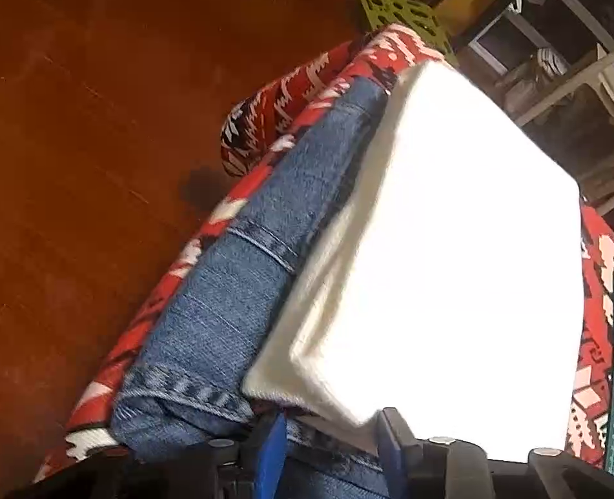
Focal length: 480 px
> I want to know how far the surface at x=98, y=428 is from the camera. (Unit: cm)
roughly 15.5cm
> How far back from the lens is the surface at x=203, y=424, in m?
roughly 0.162m
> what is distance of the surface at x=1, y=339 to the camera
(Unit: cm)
roughly 58.4cm
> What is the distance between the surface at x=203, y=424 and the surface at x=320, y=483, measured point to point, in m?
roughly 0.055m
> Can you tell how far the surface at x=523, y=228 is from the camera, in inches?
roughly 8.5in
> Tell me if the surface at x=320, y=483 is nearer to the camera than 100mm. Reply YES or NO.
NO
